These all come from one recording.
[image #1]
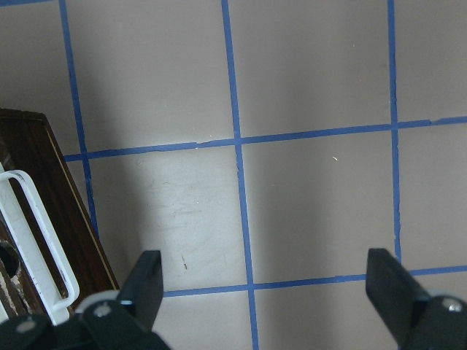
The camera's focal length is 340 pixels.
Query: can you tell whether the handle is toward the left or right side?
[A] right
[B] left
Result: [B]
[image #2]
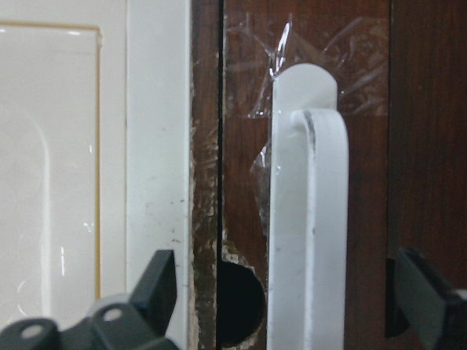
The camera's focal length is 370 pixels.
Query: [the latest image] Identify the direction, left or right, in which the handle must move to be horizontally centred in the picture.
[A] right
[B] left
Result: [B]
